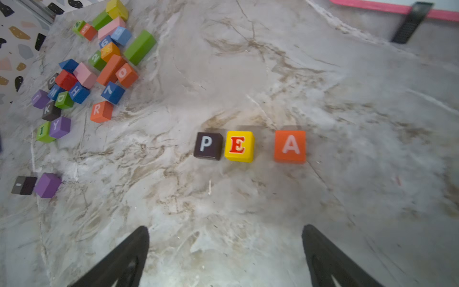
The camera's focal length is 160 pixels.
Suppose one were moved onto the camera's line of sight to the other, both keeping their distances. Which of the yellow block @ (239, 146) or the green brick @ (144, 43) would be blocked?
the green brick
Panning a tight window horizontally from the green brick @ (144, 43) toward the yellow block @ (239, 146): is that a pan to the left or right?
right
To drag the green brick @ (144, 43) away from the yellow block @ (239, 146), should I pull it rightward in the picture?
no
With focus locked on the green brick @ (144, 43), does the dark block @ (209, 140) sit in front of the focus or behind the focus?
in front of the focus
